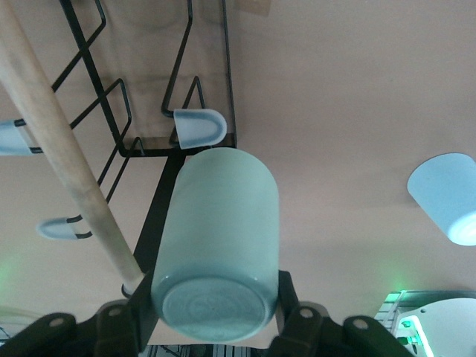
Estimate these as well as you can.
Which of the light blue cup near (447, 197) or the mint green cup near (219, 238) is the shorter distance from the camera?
The mint green cup.
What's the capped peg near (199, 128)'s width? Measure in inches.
1.0 inches.
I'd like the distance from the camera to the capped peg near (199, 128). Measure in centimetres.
13.9 centimetres.
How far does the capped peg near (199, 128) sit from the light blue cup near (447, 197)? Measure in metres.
0.292 metres.
